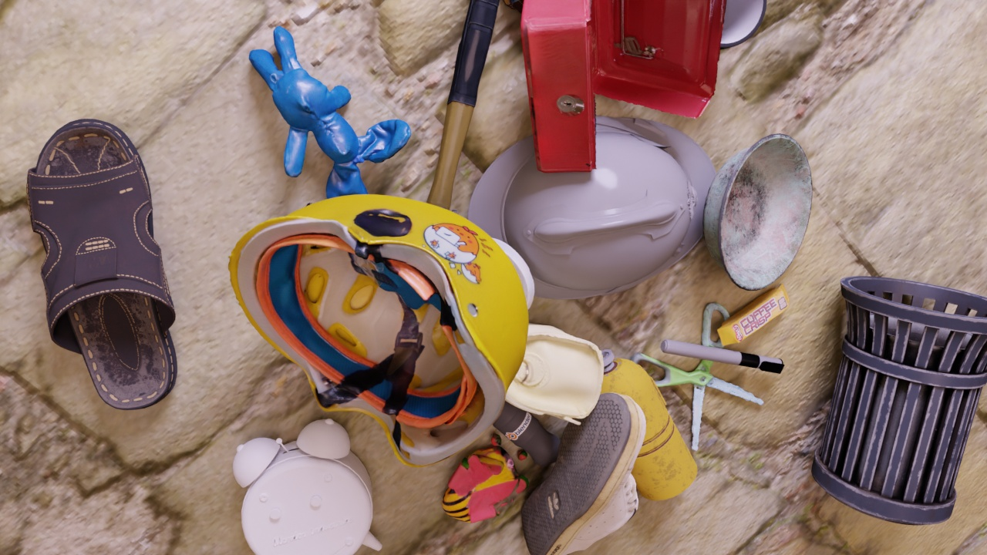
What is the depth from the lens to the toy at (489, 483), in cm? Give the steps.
Edge pixels: (446, 513), (513, 459)
True size across the line of sight ≈ 9.1 cm
Size in pixels = √((513 - 446)² + (513 - 459)²) = 86 px
Focal length ≈ 710 px
Depth = focal length × true size / size in pixels = 710 × 9.1 / 86 = 75.1 cm
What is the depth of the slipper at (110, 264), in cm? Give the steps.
Edge pixels: (71, 121), (128, 409)
True size across the line of sight ≈ 26.1 cm
Size in pixels = √((128 - 71)² + (409 - 121)²) = 294 px
Depth = focal length × true size / size in pixels = 710 × 26.1 / 294 = 63.0 cm
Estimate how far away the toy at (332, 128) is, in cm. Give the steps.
Edge pixels: (251, 51), (390, 158)
True size across the line of sight ≈ 15.9 cm
Size in pixels = √((390 - 251)² + (158 - 51)²) = 175 px
Depth = focal length × true size / size in pixels = 710 × 15.9 / 175 = 64.5 cm
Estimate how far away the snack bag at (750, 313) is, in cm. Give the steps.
Edge pixels: (720, 340), (786, 293)
True size across the line of sight ≈ 8.9 cm
Size in pixels = √((786 - 720)² + (340 - 293)²) = 81 px
Depth = focal length × true size / size in pixels = 710 × 8.9 / 81 = 78.0 cm
